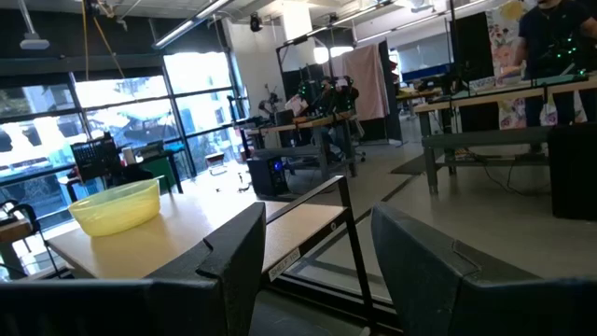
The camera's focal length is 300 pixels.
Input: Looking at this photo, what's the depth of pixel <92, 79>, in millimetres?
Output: About 3779 mm from the camera.
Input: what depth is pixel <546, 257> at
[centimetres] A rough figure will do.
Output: Its depth is about 159 cm.
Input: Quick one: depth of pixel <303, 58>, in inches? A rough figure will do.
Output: 184 in.
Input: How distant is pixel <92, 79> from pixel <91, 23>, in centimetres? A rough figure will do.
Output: ~70 cm
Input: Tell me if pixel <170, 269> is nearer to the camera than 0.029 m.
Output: No
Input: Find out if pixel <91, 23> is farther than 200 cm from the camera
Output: Yes
